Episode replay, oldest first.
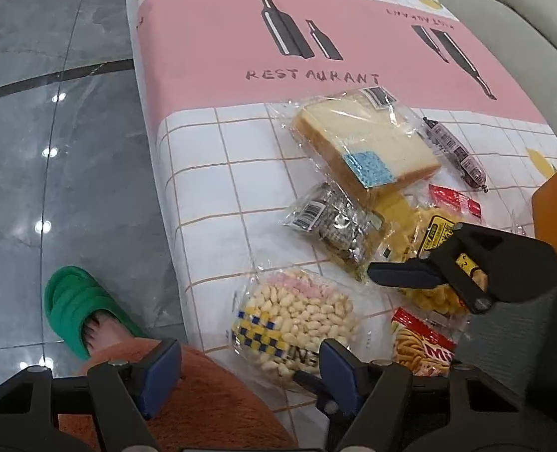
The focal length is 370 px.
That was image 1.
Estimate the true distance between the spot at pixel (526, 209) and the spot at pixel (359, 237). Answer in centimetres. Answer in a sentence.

Taking depth into account, the spot at pixel (526, 209) and the spot at pixel (359, 237) are 25.2 centimeters apart.

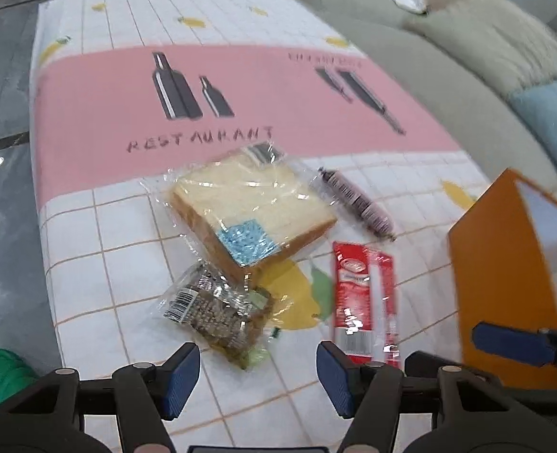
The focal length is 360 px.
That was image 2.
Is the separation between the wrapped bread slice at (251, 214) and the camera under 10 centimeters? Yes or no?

No.

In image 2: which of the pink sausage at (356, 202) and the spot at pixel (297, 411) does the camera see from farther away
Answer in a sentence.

Of the two, the pink sausage at (356, 202) and the spot at pixel (297, 411), the farther is the pink sausage at (356, 202).

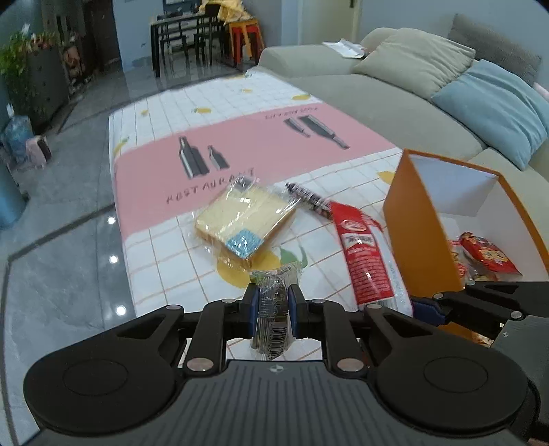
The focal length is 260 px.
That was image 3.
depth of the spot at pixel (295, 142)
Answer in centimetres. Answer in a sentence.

The spot at pixel (295, 142) appears at a camera distance of 52.7 centimeters.

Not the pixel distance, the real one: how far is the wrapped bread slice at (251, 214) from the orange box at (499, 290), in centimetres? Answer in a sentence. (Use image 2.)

The wrapped bread slice at (251, 214) and the orange box at (499, 290) sit about 22.7 centimeters from each other.

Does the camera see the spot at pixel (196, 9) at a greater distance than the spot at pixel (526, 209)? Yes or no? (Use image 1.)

Yes.

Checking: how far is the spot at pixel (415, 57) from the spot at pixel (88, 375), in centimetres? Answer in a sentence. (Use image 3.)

From the spot at pixel (415, 57) to the spot at pixel (88, 375) it is 125.1 centimeters.

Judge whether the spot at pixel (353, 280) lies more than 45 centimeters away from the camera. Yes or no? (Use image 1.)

No.

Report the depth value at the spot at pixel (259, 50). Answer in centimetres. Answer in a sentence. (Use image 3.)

The estimated depth of the spot at pixel (259, 50) from the camera is 233.8 centimeters.

